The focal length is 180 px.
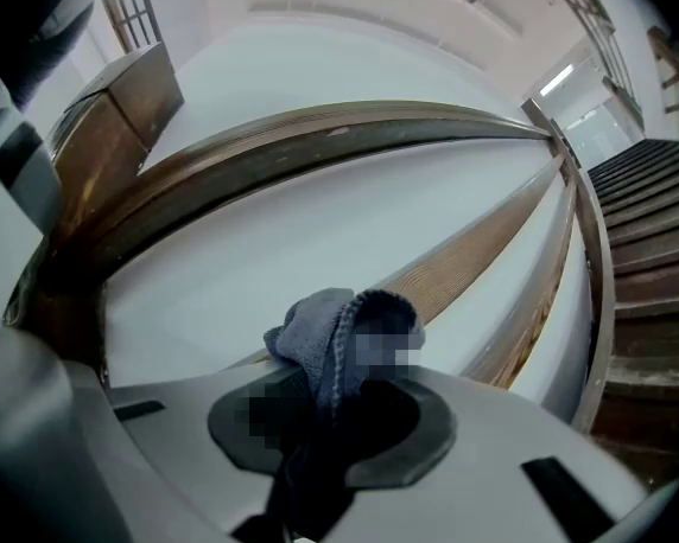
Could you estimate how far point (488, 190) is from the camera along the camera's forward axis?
11.78 inches

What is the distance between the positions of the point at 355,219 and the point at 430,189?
147mm

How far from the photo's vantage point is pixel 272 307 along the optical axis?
0.575ft

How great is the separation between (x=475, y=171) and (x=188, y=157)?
1.531ft

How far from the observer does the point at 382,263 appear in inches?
8.53

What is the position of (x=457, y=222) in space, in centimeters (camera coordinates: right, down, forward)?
(19.5, -8.1, 25.8)

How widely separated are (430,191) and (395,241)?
11.4 cm

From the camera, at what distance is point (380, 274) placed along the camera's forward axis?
21.3cm

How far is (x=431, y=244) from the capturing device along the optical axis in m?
0.238

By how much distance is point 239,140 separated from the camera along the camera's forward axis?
0.383ft

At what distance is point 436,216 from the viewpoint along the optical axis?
0.249 m

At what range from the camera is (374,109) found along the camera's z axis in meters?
0.153

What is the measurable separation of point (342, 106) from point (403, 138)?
10.5 centimetres

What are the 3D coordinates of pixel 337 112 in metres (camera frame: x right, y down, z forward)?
(-0.002, -0.158, 0.142)

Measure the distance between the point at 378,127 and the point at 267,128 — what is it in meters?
0.119

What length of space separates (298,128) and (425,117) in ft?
0.549

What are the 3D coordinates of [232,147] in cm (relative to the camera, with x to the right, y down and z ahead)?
(-8.7, -10.0, 11.4)

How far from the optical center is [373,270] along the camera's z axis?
0.212m
